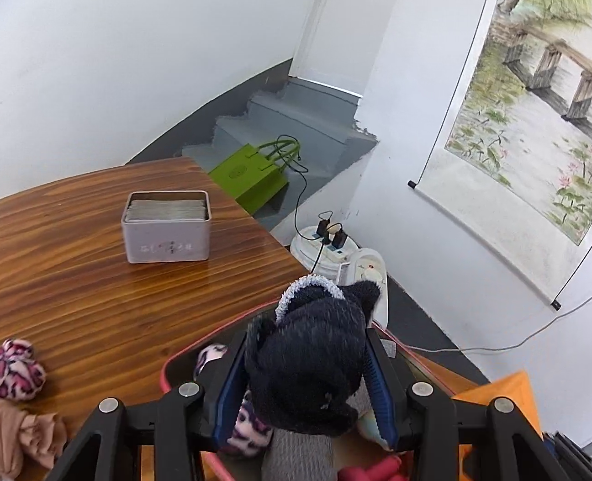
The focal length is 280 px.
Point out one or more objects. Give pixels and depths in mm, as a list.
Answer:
- container [175,363]: 168 mm

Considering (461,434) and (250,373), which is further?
(250,373)

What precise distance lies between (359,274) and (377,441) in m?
0.389

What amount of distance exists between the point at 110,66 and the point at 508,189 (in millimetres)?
1944

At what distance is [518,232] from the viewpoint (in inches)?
30.14

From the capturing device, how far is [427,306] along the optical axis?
114.1 cm

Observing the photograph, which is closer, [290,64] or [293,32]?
[293,32]

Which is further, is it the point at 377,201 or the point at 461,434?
the point at 377,201

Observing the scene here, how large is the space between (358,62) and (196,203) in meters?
1.418

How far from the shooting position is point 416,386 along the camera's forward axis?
7.0 cm

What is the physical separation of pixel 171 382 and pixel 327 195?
1204 millimetres

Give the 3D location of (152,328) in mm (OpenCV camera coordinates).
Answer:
(-144, 84, 243)

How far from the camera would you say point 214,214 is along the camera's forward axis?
43.1 centimetres

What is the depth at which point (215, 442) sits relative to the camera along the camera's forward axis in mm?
59

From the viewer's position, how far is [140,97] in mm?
1295

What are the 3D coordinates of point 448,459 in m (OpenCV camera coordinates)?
(0.034, 0.048, 0.041)

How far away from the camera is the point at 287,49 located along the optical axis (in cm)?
159.8

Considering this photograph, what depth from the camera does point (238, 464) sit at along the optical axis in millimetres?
136
